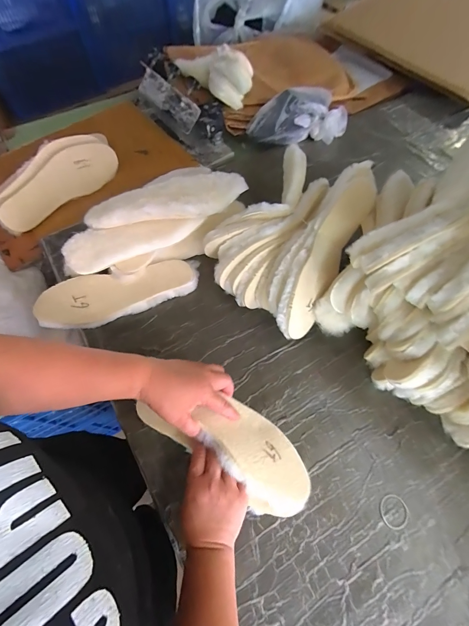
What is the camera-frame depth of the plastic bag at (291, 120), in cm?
73.4
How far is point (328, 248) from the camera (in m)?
0.46
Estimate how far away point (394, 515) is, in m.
0.43
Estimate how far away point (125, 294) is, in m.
0.54
